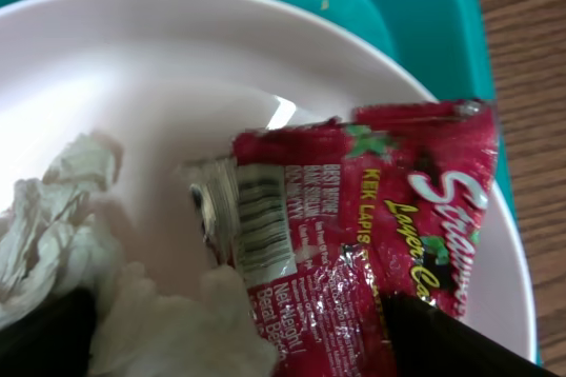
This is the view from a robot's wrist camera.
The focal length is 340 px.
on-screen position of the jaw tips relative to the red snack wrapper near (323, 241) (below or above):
below
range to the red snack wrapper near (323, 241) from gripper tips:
34 mm
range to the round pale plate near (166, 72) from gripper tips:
70 mm
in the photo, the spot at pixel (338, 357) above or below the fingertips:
below
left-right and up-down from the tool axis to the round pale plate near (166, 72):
21 mm left, then 59 mm up
